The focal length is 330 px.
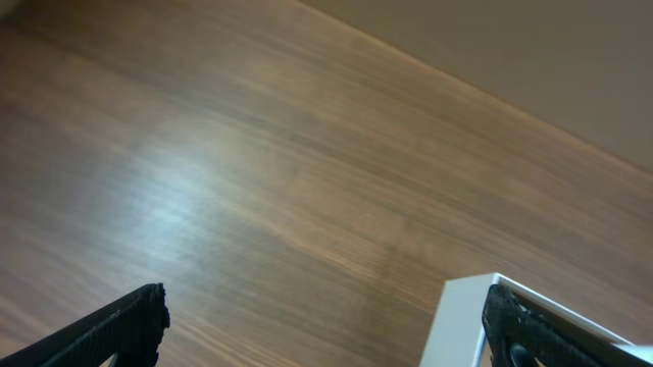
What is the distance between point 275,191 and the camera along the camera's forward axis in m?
0.441

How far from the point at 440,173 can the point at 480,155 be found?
0.081 metres

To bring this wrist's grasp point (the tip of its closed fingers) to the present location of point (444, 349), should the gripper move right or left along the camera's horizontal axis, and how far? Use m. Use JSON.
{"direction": "right", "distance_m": 0.129}

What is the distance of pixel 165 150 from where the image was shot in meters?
0.435

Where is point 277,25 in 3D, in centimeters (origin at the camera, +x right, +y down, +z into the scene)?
(-8.4, -26.1, 54.4)

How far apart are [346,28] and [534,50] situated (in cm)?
29.2

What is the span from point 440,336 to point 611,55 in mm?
434

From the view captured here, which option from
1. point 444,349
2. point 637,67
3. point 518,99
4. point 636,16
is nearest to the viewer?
point 444,349

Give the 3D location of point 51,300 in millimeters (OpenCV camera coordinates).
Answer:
(-298, 125, 352)

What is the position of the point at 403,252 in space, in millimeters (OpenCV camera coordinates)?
(100, 90, 440)

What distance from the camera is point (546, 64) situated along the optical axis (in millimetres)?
486

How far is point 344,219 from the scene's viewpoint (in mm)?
442

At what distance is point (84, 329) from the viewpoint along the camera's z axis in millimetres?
67

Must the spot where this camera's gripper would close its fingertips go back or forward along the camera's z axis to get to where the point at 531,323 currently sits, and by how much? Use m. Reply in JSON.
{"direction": "back", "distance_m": 0.021}

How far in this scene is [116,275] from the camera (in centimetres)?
37.1

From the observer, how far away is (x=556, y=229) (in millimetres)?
492

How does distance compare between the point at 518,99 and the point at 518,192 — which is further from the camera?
the point at 518,99

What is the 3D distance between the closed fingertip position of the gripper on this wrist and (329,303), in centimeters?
32.4

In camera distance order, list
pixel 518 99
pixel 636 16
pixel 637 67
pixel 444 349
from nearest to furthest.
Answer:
pixel 444 349, pixel 636 16, pixel 637 67, pixel 518 99

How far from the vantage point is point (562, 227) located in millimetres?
495

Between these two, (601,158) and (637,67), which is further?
(601,158)

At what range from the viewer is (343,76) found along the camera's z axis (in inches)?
20.81

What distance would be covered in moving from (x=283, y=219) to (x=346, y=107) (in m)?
0.201

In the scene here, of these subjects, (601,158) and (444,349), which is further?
(601,158)

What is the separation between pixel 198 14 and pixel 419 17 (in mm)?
349

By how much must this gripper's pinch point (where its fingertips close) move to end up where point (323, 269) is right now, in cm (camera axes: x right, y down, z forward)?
(-0.4, 7.3, 31.8)

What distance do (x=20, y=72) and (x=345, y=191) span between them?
46.4cm
